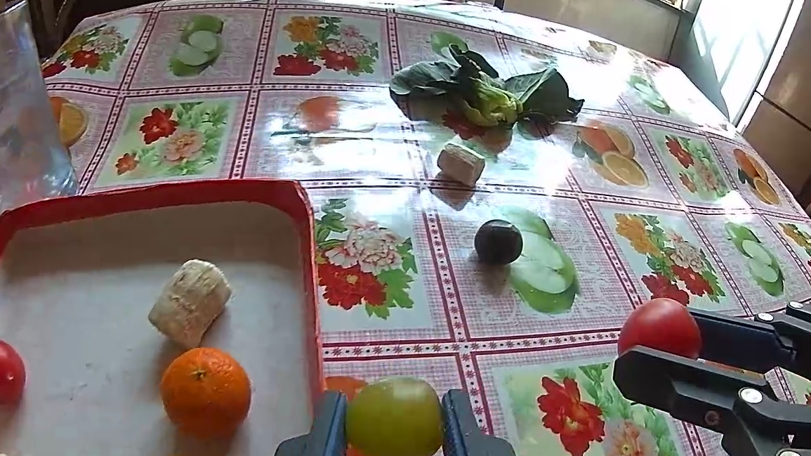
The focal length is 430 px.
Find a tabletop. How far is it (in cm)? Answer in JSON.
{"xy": [625, 223], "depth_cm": 29.0}
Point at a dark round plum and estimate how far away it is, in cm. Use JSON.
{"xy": [498, 240], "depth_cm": 23.2}
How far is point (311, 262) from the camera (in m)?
0.194
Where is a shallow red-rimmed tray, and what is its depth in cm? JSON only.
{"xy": [302, 223], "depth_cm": 21.8}
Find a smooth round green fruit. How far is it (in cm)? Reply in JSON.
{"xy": [393, 421], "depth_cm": 10.8}
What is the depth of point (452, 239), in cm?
25.3
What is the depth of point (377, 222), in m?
0.253
